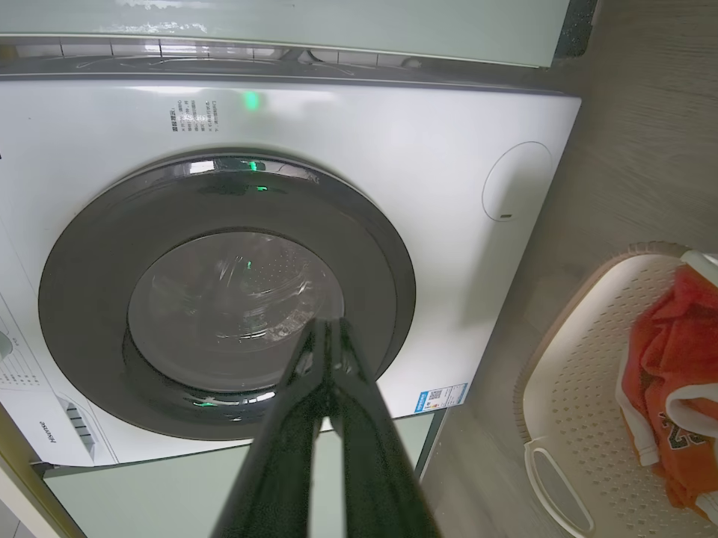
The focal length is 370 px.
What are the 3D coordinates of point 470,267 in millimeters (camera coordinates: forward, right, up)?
(569, 166, 3)

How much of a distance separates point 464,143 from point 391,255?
0.164 m

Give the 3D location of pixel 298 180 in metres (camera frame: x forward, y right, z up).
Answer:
(0.390, -0.065, 0.095)

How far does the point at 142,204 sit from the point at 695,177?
0.607 meters

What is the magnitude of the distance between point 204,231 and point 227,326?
17.5 cm

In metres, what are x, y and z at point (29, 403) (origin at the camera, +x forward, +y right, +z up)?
(0.512, -0.507, -0.209)

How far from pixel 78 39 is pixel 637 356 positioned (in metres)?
0.666

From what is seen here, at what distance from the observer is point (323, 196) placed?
1.341ft

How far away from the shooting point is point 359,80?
0.408m

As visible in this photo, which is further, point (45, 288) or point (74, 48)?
point (45, 288)

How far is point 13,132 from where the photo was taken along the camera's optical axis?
0.337 metres

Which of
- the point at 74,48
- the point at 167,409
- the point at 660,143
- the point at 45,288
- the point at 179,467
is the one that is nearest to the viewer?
the point at 74,48

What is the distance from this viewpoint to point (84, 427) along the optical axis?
0.561 m

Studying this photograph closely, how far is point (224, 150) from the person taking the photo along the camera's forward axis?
390 millimetres

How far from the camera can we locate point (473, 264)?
569 mm

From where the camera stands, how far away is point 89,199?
0.386m

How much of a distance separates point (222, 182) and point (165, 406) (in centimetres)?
36.0

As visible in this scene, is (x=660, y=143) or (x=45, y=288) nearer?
(x=45, y=288)

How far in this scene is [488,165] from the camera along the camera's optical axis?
1.605ft

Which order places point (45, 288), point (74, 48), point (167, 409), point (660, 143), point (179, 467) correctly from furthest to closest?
point (179, 467) > point (167, 409) > point (660, 143) > point (45, 288) > point (74, 48)

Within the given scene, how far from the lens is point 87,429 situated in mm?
564

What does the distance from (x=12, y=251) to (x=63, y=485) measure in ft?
1.653

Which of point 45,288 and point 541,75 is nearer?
point 45,288
